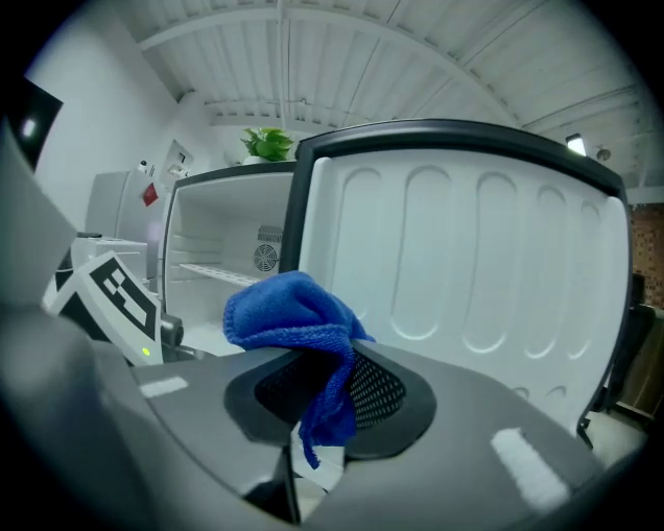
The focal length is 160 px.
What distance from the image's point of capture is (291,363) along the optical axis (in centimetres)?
7.8

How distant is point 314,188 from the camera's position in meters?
0.140

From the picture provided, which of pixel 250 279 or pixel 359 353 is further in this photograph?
pixel 250 279

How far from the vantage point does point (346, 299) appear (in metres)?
0.147

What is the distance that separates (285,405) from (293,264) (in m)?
0.120

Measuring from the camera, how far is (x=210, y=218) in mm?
405

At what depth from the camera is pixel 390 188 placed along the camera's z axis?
4.99 inches

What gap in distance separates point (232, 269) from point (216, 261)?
5.9cm

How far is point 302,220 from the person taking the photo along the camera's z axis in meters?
0.155

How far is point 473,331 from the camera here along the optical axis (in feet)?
0.310

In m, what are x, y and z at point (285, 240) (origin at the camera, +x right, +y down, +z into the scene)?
(-0.050, -0.027, 0.166)

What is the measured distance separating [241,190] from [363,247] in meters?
0.298

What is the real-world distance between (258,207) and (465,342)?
1.581ft

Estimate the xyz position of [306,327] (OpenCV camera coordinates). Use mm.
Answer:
(-16, 39, 96)

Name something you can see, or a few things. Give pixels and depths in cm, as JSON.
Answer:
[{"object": "single blue cloth", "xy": [286, 306], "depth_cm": 9.5}]

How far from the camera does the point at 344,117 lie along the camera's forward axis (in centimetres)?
159.4

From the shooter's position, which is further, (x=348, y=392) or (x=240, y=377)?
(x=348, y=392)

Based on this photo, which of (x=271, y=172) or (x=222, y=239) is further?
(x=222, y=239)
